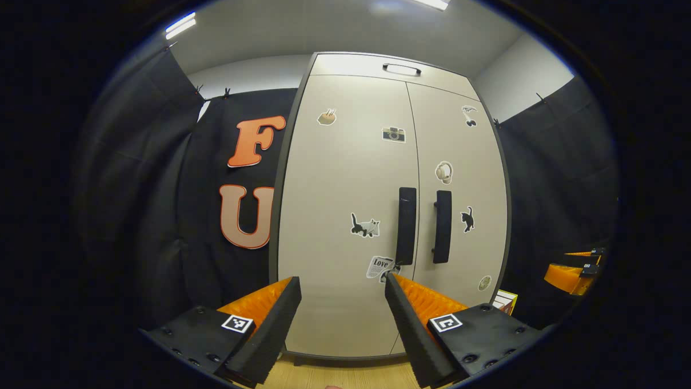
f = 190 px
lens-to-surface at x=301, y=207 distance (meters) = 0.336
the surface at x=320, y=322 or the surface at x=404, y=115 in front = surface at x=320, y=322
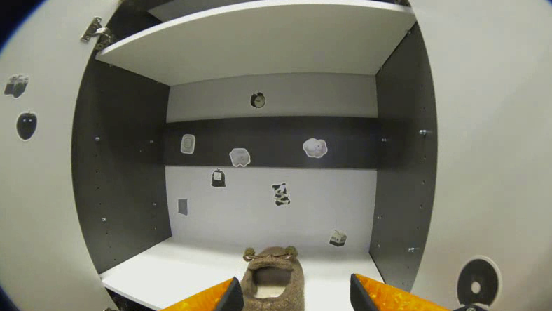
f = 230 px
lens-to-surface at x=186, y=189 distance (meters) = 0.517
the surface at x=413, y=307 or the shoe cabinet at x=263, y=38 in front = surface at x=413, y=307
